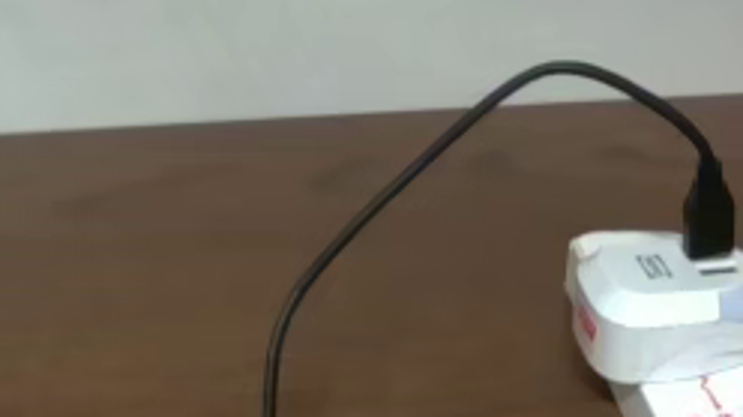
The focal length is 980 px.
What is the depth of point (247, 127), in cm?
60.7
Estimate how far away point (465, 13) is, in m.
0.59
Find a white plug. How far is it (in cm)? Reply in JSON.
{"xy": [675, 316], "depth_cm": 32.8}
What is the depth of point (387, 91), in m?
0.61
